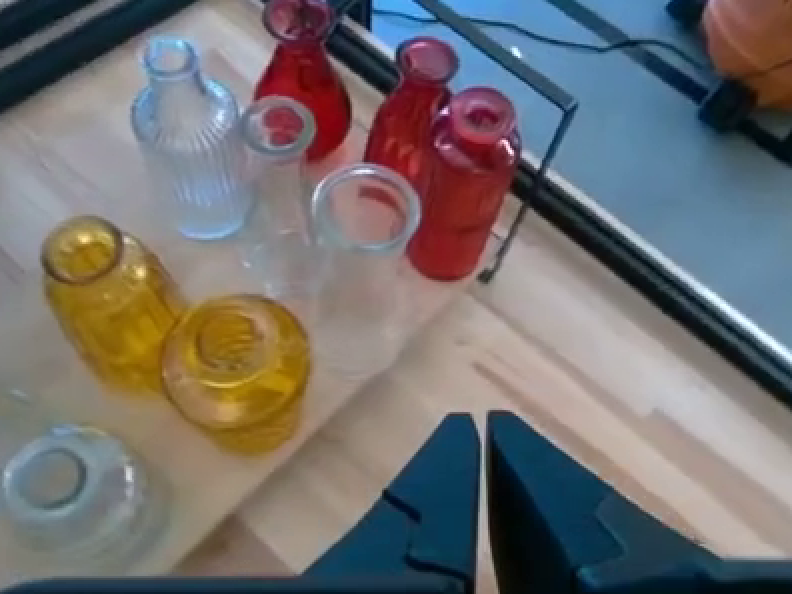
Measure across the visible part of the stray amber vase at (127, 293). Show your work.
Actual span ≈ 5.9 cm
Edge pixels: (68, 338), (162, 267)
Span in the image = √((162 - 68)² + (338 - 267)²) = 118 px
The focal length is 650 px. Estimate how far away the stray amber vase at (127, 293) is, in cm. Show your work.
Depth = focal length · actual span / span in the image = 650 · 5.9 / 118 = 32.5 cm
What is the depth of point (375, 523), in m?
0.07
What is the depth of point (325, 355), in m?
0.40
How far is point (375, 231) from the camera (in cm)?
29.6
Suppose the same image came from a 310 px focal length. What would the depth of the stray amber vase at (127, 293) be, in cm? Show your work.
Depth = focal length · actual span / span in the image = 310 · 5.9 / 118 = 15.5 cm
